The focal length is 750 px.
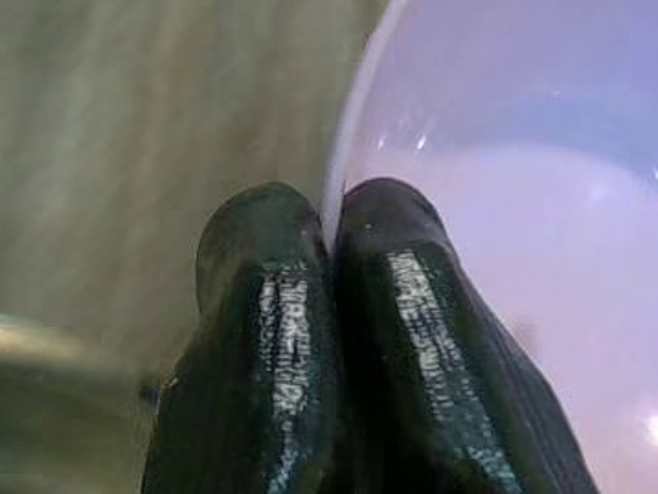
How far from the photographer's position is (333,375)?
64mm

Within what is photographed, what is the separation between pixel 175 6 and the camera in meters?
0.161

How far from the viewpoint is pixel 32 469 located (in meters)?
0.121

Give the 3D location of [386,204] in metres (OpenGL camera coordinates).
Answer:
(0.006, 0.005, -0.085)

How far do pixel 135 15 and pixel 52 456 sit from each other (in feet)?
0.299

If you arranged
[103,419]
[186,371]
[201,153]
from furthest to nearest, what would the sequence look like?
[201,153] > [103,419] > [186,371]

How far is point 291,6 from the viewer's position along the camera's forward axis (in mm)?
176

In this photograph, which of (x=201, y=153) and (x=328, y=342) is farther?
(x=201, y=153)

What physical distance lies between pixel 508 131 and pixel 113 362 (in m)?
0.081

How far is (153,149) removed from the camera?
0.489ft

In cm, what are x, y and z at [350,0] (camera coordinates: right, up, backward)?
(0.5, 6.3, -18.5)

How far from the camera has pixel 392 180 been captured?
93mm

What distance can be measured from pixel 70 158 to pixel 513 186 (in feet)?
0.274

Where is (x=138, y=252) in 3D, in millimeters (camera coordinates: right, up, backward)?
(-37, -1, -142)

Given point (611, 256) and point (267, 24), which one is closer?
point (611, 256)

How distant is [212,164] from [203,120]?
0.010 m

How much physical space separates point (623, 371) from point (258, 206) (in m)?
0.087

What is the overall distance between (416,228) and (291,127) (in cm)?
8.5

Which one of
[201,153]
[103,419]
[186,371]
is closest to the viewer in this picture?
[186,371]

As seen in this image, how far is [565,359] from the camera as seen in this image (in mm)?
137

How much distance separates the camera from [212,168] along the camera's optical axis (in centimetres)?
15.2

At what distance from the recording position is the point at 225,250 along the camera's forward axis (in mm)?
77

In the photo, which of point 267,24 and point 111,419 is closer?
point 111,419
